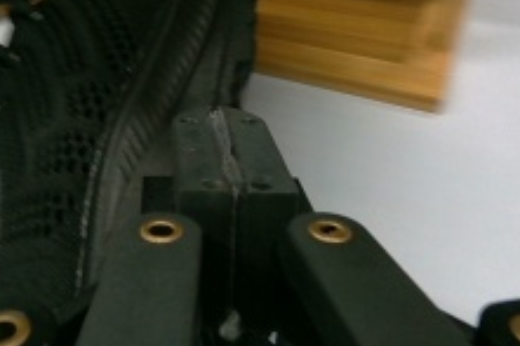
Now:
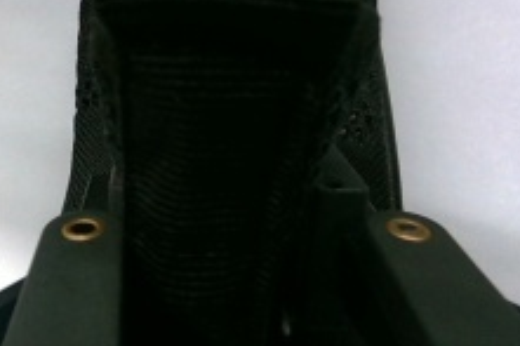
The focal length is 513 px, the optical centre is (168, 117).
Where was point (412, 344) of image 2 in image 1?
on the gripper
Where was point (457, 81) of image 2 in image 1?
[518, 276]
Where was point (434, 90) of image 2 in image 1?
[494, 283]
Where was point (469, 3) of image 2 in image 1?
out of view
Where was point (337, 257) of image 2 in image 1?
on the gripper
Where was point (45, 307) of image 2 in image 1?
on the gripper
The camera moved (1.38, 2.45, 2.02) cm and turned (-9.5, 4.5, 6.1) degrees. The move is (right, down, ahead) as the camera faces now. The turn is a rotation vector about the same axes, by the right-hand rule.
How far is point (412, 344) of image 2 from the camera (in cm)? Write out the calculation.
Same point in image 1: it moves with the camera, so can't triangulate
Estimated depth ≈ 5.5 cm
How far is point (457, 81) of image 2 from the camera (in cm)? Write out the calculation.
Same point in image 1: (518, 276)
Lens distortion: small
Corrected for the turn = (518, 276) rotated by (9.5, -4.5, -6.1) degrees = (462, 149)
Disparity in y = 149 - 81 = 68 px
Pixels from centre = 149 - 117 = 32 px
Depth = (focal length × move down - pixels from centre × move ahead) / disparity = (513 × 2.45 - 32 × 2.02) / 68 = (1256.85 - 64.64) / 68 = 1192.21 / 68 = 17.5 cm
